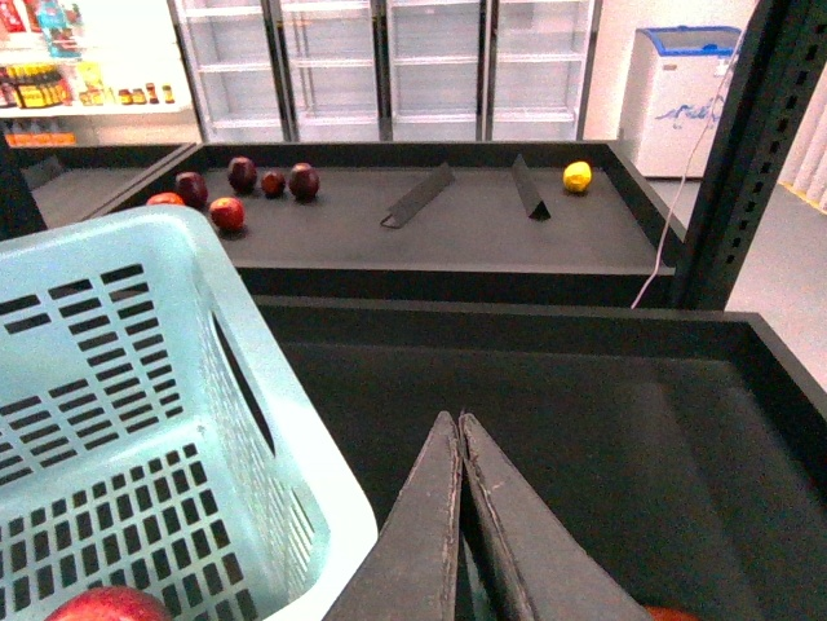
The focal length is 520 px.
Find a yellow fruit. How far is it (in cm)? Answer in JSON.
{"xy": [575, 175], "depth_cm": 123.3}
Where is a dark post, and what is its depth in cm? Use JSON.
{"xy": [757, 154], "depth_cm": 61.2}
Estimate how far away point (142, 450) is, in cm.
40.6
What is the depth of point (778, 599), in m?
0.464
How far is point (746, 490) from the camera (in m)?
0.560
